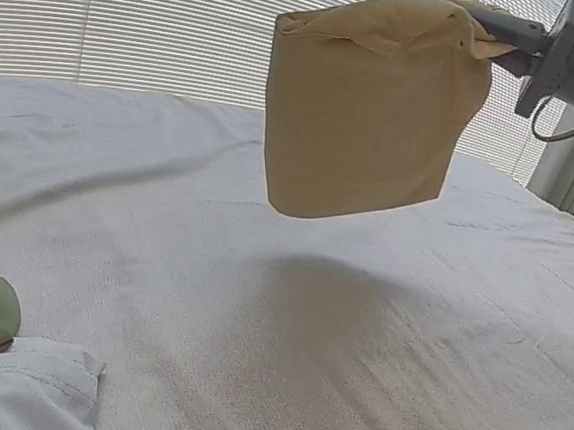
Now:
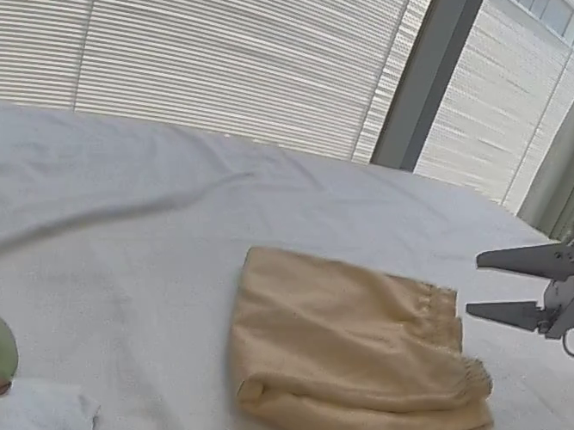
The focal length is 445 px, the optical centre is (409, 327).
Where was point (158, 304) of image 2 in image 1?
[165, 266]
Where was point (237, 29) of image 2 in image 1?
[240, 2]
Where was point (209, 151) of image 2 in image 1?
[214, 123]
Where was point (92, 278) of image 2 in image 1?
[97, 241]
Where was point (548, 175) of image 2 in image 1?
[556, 150]
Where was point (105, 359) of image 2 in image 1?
[111, 319]
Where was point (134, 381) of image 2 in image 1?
[141, 340]
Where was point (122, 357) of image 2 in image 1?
[129, 317]
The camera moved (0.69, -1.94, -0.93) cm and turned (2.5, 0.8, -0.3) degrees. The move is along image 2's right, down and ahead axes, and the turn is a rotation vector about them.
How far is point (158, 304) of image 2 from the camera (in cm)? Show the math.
Match in image 1: (165, 266)
Lens distortion: too large to triangulate
Estimated depth ≈ 38.4 cm
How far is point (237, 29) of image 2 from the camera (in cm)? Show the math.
Match in image 1: (240, 2)
Lens distortion: too large to triangulate
Estimated depth ≈ 101.6 cm
